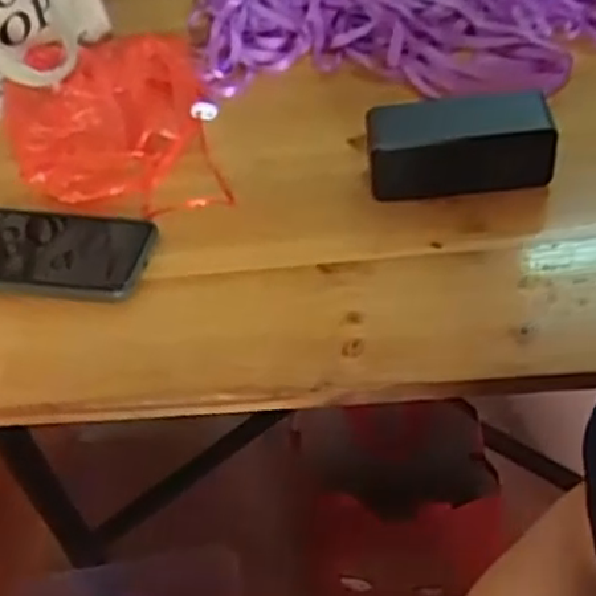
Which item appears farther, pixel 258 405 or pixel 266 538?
pixel 266 538

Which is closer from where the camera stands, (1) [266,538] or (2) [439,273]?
(2) [439,273]

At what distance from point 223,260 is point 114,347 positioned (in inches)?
3.98

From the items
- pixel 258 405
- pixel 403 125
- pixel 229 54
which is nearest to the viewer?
pixel 258 405

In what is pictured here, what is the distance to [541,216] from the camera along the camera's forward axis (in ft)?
2.02

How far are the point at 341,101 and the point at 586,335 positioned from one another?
0.31 meters

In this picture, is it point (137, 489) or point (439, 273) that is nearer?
point (439, 273)

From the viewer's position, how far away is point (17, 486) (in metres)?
1.02

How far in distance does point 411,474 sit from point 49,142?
2.062ft

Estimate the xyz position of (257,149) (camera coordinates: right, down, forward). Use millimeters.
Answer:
(-33, -120, 699)

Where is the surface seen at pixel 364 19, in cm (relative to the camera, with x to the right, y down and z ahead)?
(6.0, -25.1, 77.6)

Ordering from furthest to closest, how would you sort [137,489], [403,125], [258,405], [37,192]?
[137,489] > [37,192] > [403,125] > [258,405]

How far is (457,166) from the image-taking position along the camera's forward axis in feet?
2.03

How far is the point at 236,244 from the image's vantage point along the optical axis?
2.067 feet

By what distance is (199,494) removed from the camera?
1.12 metres

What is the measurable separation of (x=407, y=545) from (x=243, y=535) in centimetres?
27.7

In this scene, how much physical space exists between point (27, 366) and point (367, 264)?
23.8 centimetres

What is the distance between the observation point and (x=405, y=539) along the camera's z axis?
0.92m

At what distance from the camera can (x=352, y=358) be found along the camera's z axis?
55.2cm

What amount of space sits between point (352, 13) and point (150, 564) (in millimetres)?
735

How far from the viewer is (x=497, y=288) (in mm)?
575

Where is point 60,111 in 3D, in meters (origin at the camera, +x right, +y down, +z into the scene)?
(-0.194, -0.152, 0.706)

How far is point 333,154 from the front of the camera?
2.268ft
